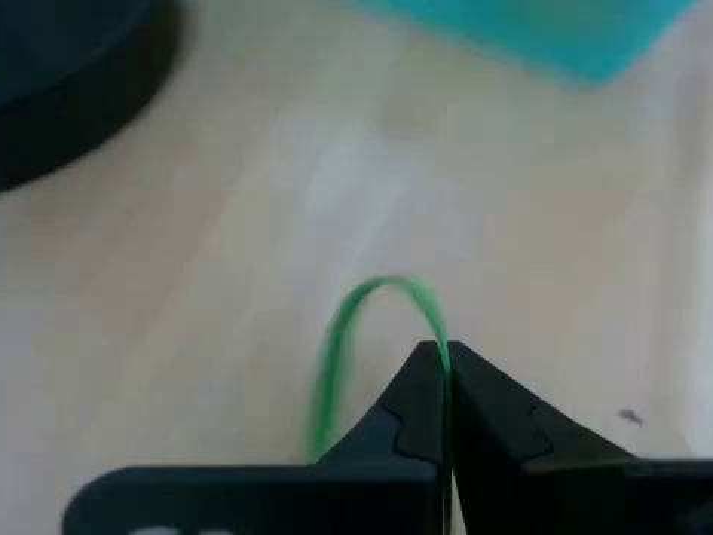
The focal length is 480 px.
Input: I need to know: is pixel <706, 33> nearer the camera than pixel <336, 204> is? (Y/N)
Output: N
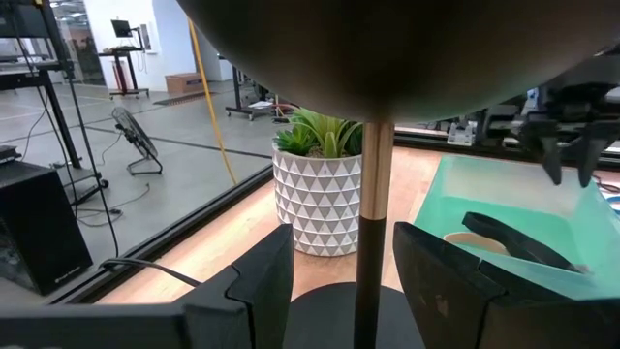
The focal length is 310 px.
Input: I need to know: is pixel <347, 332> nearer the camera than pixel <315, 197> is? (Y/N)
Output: Y
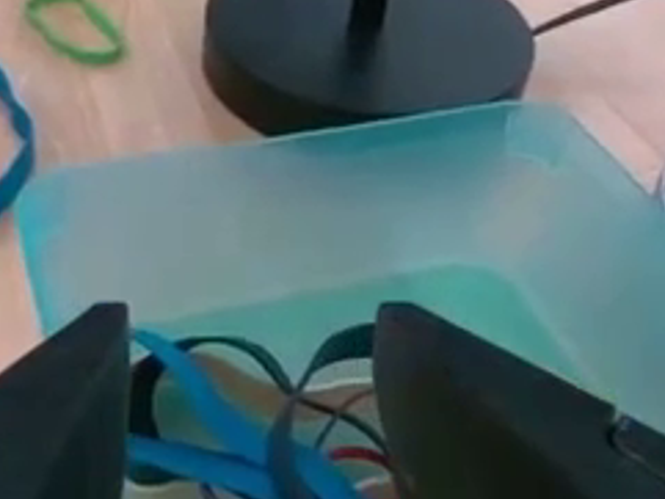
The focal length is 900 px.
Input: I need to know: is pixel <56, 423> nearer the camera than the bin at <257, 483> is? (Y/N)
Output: Y
